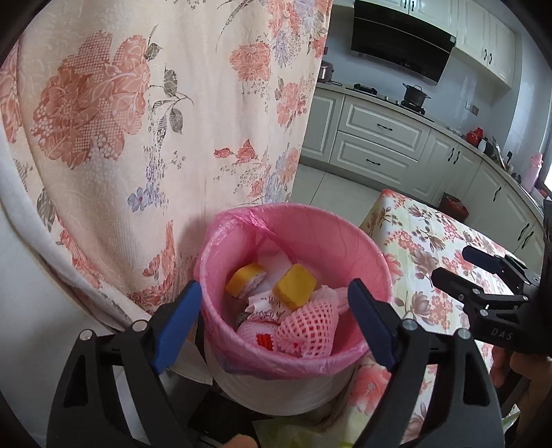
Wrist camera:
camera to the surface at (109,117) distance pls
9.3 centimeters
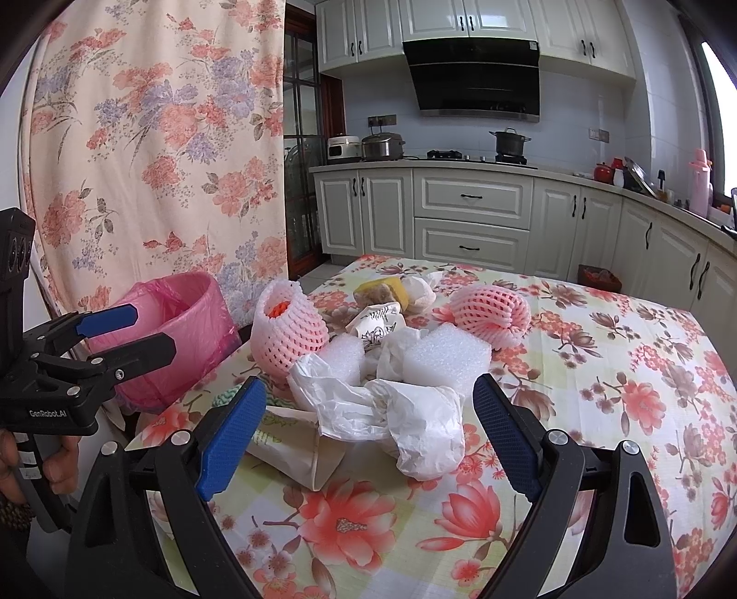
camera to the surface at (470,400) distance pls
25.9 centimeters
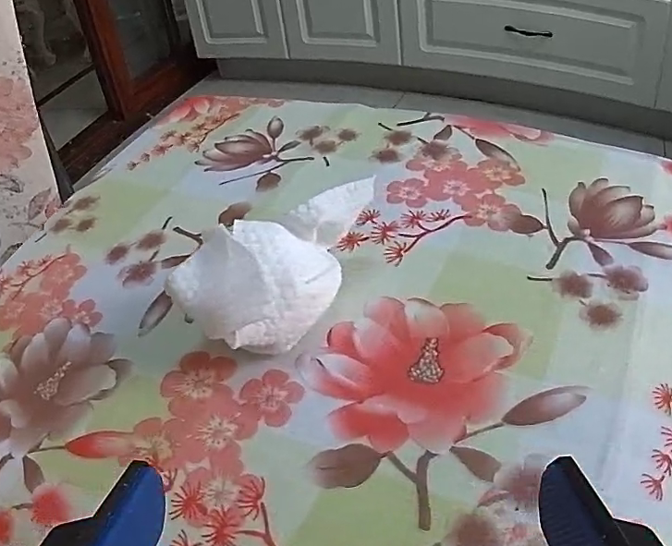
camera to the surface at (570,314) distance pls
21.9 centimeters
